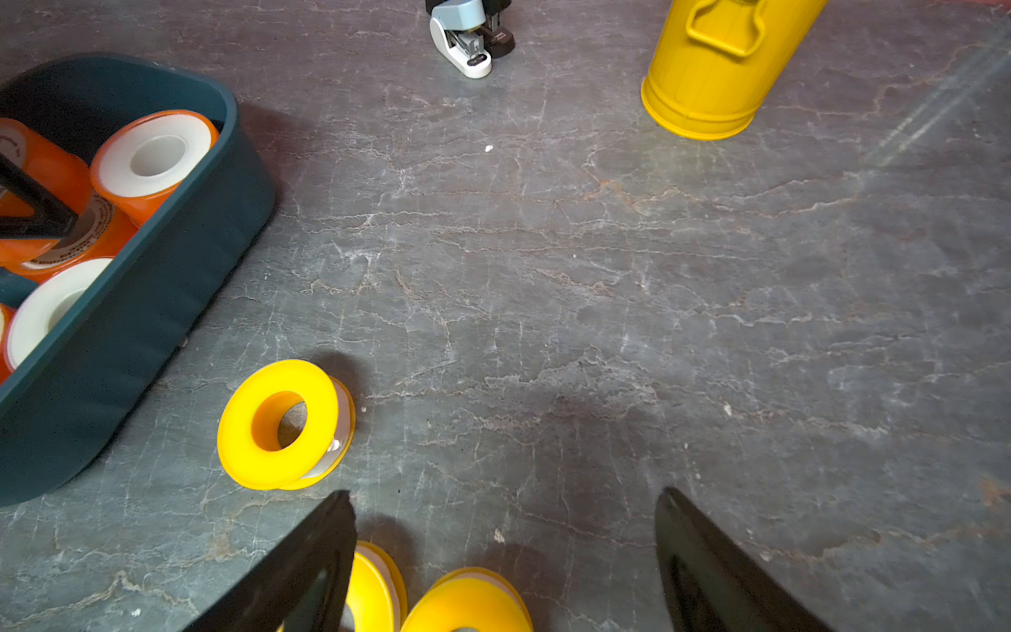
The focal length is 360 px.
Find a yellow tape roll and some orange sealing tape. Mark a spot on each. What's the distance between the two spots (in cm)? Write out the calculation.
Yellow tape roll: at (265, 466), depth ≈ 16.7 cm
Orange sealing tape: at (142, 163), depth ≈ 21.3 cm
Difference in the image plane ≈ 18.3 cm
Depth difference = 21.3 − 16.7 = 4.6 cm
Total distance = √(difference in the image plane² + depth difference²) = √(18.3² + 4.6²) = 18.9 cm
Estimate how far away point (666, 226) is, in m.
0.248
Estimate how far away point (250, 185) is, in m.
0.222
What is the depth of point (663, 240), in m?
0.244
